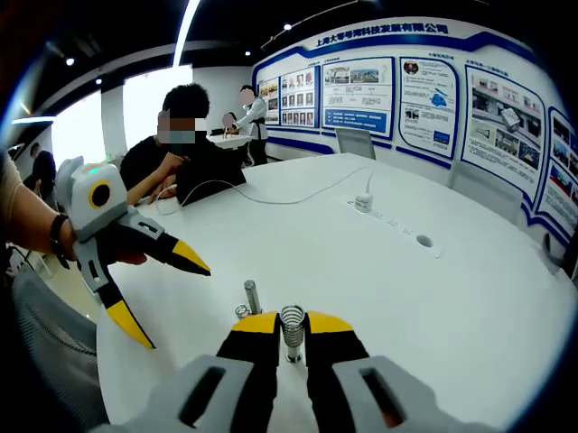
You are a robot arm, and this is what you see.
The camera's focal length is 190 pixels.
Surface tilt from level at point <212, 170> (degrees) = 73
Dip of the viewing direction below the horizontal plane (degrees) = 30
